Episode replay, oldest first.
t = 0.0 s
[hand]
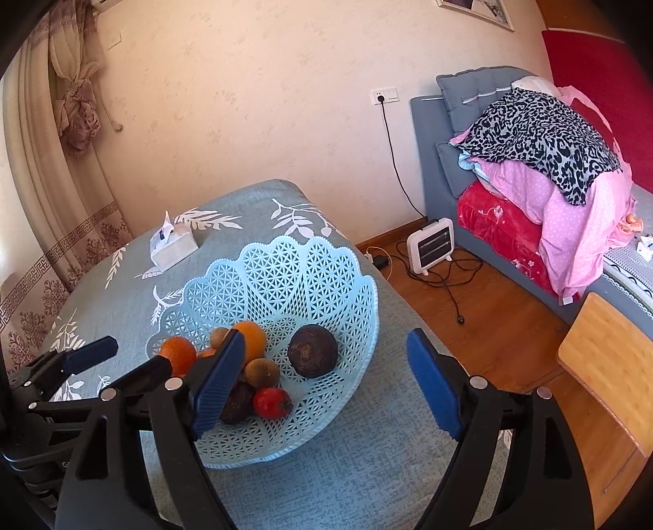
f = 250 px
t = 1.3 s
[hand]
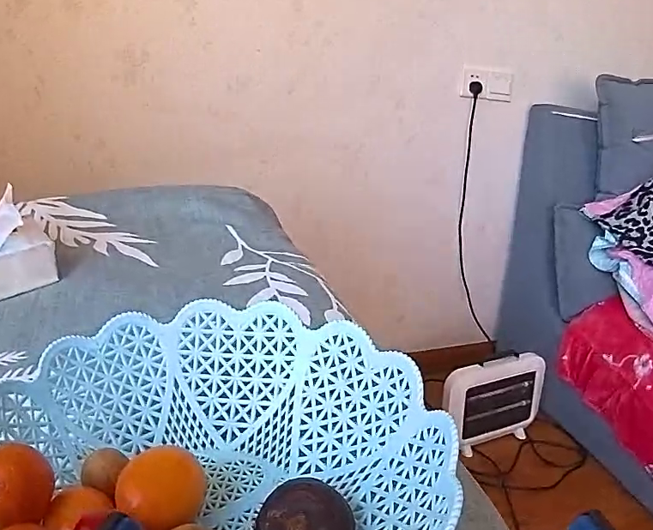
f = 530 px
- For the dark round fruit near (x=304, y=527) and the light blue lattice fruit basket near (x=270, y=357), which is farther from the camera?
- The light blue lattice fruit basket
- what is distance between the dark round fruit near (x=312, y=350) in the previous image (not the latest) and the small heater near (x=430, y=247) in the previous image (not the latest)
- 48.3 in
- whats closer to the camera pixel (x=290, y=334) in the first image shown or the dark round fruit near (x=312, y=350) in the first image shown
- The dark round fruit near (x=312, y=350) in the first image shown
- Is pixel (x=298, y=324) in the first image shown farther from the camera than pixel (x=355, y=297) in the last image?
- No
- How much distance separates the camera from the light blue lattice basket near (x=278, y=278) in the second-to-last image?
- 10.1 in
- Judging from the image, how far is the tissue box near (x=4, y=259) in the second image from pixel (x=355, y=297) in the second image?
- 45.2 in
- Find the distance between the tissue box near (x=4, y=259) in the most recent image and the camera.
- 15.9 in
